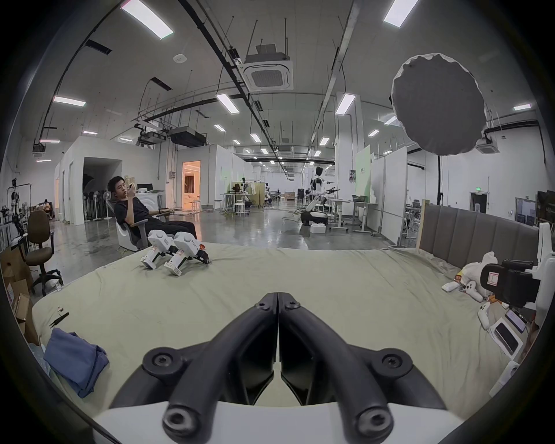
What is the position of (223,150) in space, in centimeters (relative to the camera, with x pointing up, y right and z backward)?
(327.4, -248.9, -676.5)

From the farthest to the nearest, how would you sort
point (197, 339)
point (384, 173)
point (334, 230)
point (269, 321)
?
point (334, 230) → point (384, 173) → point (197, 339) → point (269, 321)

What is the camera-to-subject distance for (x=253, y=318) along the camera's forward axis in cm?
7.9

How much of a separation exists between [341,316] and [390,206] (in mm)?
3125

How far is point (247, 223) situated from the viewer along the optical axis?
15.001ft

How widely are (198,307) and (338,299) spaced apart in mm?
473

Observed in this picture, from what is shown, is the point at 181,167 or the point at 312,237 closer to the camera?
the point at 312,237

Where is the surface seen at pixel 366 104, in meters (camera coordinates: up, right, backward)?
(4.858, 3.641, -4.946)

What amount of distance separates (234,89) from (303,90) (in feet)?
8.43

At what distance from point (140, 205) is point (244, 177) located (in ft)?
20.04

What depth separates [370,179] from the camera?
338.7 centimetres

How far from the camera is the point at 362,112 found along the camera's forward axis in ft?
16.75

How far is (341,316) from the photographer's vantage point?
1.398ft

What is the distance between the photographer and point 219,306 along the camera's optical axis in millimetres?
460

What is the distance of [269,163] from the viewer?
738.1 cm

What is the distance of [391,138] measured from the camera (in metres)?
5.97

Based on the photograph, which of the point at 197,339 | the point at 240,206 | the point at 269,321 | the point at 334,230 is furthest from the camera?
the point at 240,206

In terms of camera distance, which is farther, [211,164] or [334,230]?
[211,164]

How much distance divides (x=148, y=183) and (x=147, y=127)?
243.8 centimetres

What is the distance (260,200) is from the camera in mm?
7188

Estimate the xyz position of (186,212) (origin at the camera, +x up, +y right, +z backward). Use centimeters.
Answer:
(41.2, -370.0, -601.1)

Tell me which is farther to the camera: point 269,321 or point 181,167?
point 181,167

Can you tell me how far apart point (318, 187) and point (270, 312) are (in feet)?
13.72
